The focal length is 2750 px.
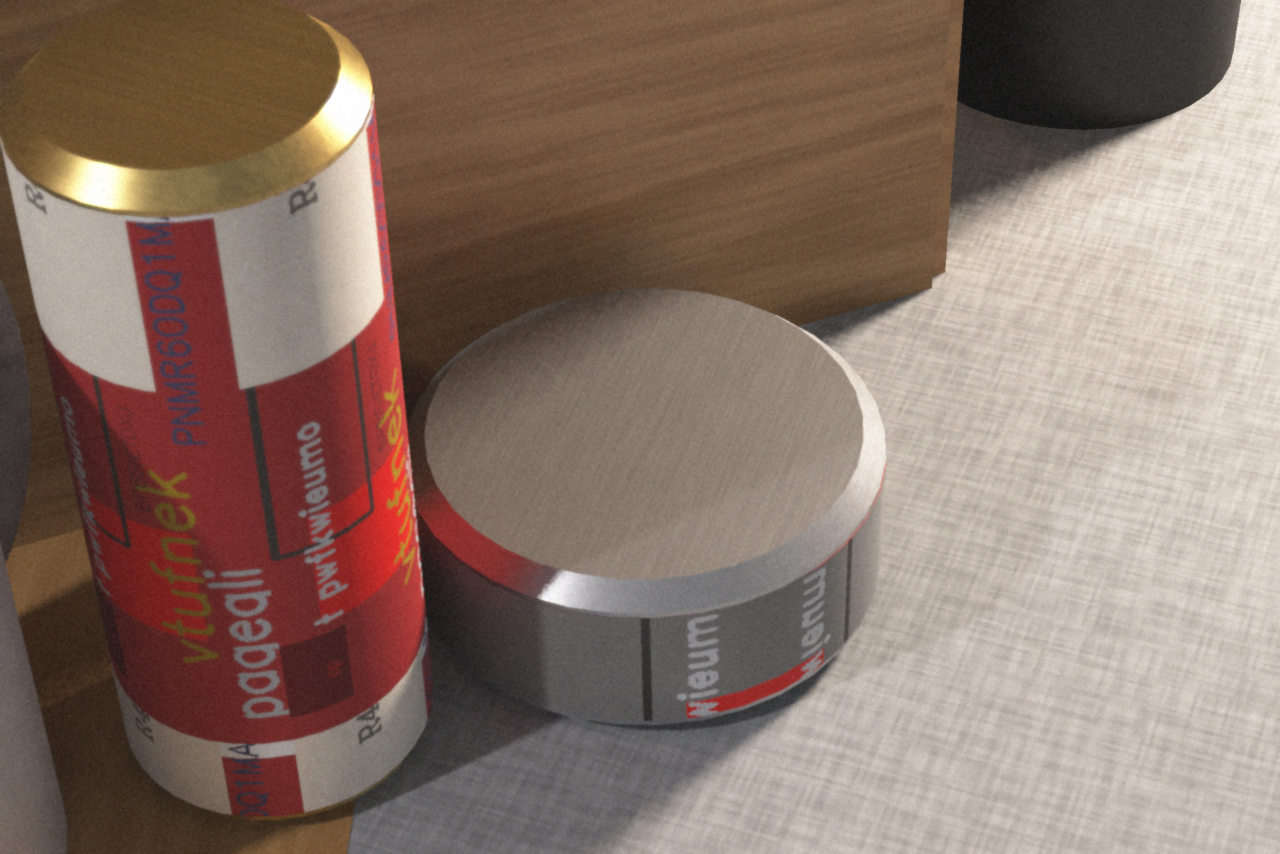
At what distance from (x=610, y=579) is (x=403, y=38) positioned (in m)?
0.102

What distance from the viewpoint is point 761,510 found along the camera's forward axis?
0.465 meters

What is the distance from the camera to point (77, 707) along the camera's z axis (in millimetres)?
482

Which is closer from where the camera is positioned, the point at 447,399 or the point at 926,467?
the point at 447,399

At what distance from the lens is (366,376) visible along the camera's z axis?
1.346 ft

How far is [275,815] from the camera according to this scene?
1.494 feet

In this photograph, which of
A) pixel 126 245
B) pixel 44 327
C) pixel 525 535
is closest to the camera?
pixel 126 245

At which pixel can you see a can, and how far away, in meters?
(229, 392), 0.395 meters

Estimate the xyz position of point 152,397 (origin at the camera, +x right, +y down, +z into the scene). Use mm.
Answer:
(-70, -4, 396)

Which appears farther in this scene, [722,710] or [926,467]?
[926,467]

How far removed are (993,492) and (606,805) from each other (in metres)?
0.105

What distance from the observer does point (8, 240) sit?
1.541 ft

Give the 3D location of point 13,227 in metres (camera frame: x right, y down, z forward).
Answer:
(-0.107, -0.034, 0.469)

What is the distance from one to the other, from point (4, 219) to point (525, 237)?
0.099 metres

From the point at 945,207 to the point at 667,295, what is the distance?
77 mm

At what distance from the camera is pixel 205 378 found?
15.45 inches

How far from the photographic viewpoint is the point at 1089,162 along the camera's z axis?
0.597 m

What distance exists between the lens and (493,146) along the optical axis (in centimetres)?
49.8
